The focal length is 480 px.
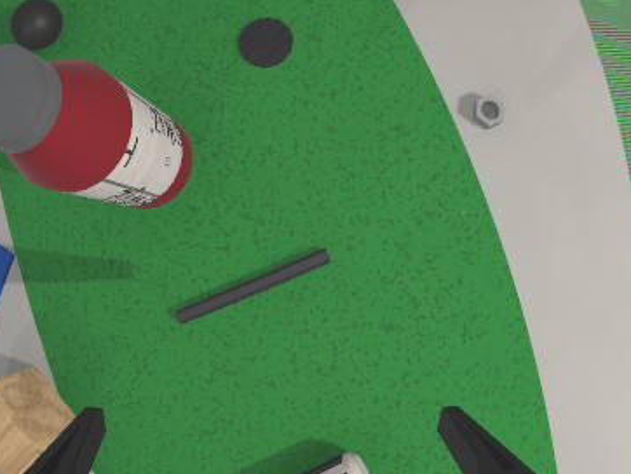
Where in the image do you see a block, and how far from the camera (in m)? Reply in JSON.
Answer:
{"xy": [9, 426], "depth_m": 0.170}

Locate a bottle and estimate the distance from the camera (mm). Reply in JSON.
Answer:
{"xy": [74, 128], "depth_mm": 124}

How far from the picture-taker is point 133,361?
211 millimetres

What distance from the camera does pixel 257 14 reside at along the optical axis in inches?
8.38

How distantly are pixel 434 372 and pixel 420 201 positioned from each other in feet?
0.244

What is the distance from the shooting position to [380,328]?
0.204m

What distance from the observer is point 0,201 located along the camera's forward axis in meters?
0.219

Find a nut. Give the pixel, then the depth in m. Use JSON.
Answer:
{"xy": [481, 117], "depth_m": 0.198}

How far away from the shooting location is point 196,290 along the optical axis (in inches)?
8.27

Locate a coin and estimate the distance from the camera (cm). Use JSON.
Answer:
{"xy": [265, 42], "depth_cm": 21.0}

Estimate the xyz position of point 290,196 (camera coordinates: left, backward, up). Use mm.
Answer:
(11, -209, 18)

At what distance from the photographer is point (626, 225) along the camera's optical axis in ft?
0.650

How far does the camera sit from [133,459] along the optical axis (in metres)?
0.209

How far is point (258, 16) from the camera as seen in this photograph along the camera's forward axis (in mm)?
213

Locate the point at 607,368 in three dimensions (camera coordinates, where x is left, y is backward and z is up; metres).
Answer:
(-0.142, -0.196, -0.061)
